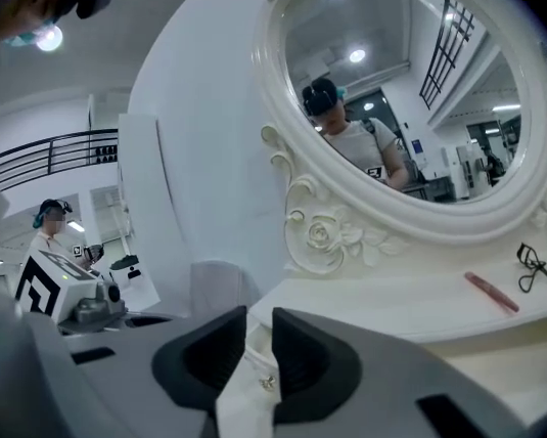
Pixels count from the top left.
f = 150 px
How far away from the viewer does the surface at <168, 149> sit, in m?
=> 0.727m
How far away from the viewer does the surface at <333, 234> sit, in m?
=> 0.245m
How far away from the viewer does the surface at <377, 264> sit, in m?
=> 0.223m
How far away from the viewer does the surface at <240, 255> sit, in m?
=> 0.495m
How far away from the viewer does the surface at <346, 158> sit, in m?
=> 0.222m
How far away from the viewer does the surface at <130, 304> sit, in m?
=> 0.659m
